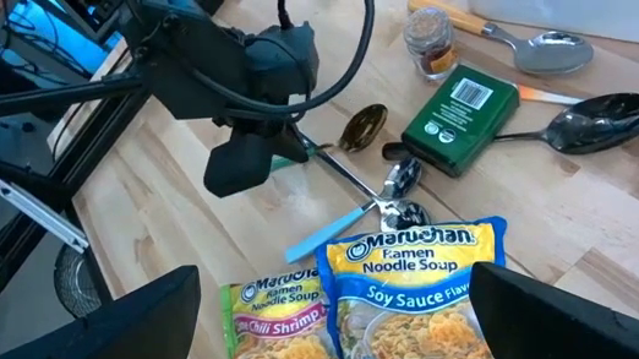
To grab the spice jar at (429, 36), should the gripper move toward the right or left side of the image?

Right.

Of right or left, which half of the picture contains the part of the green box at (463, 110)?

Right.

